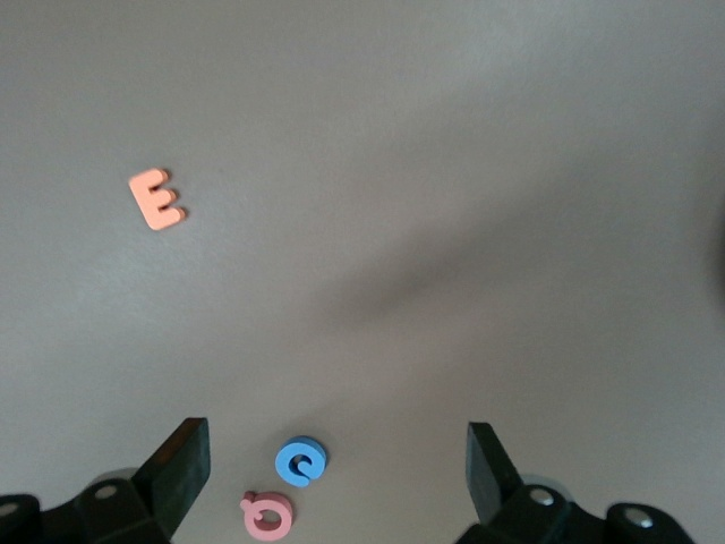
The estimated width of the orange letter at (156,198) is 0.9 inches.
The breadth of the blue letter at (303,462) is about 1.4 inches.
At full length, the orange letter at (156,198) measures close to 1.3 inches.
The camera is separated from the pink letter at (269,516) by 11.9 inches.
